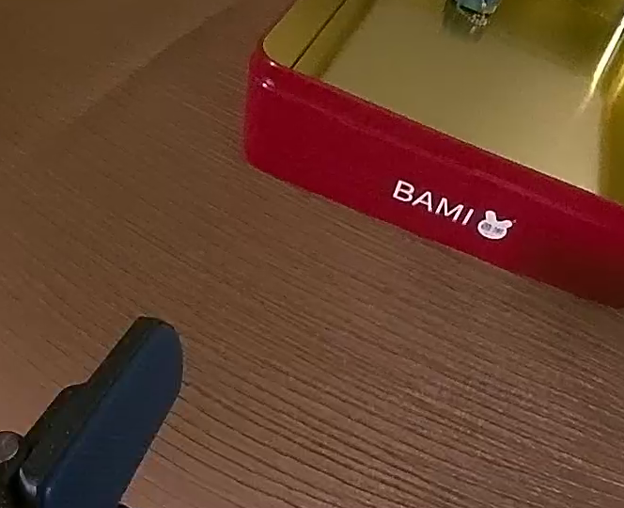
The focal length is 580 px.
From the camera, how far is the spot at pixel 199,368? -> Looking through the camera, the spot at pixel 199,368 is about 192 millimetres away.
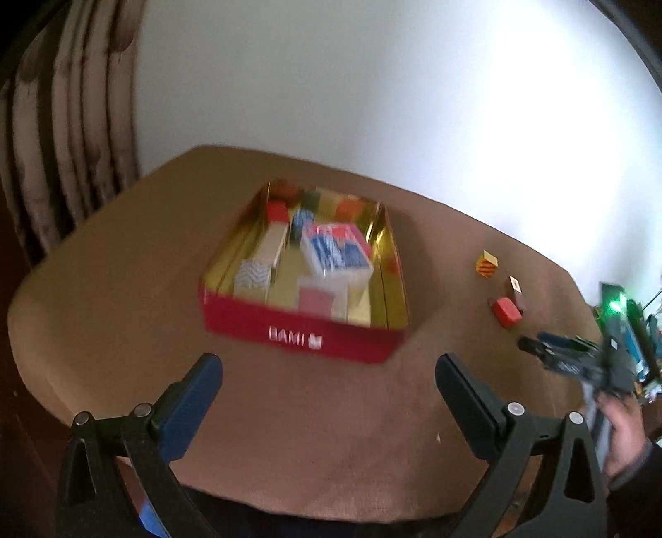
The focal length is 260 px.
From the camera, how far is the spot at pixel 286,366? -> Looking through the camera, the spot at pixel 286,366 is about 212 millimetres away.
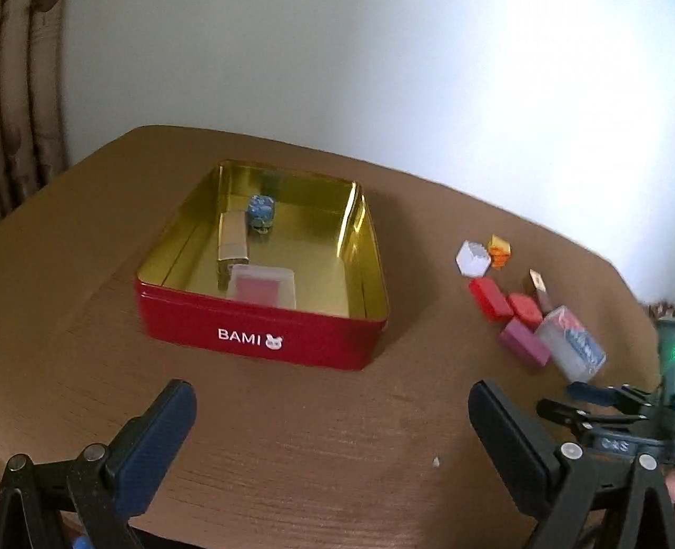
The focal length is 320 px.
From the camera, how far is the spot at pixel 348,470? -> Looking through the camera, the spot at pixel 348,470 is about 183 millimetres away.
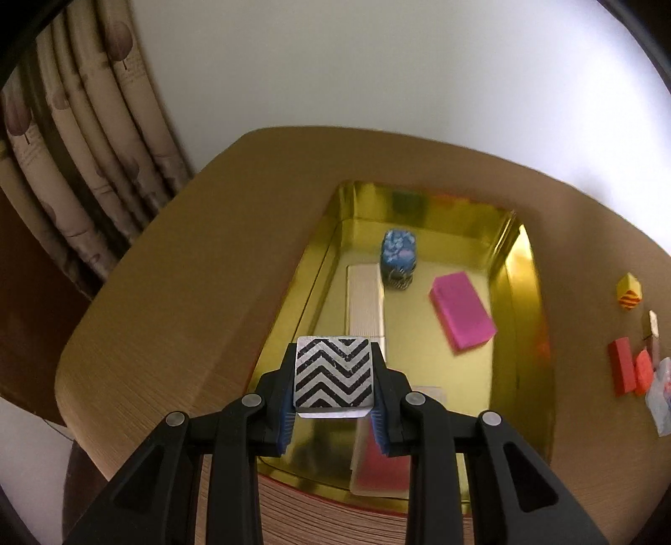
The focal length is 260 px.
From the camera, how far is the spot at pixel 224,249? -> Looking through the camera, the spot at pixel 224,249 is about 259 millimetres away.
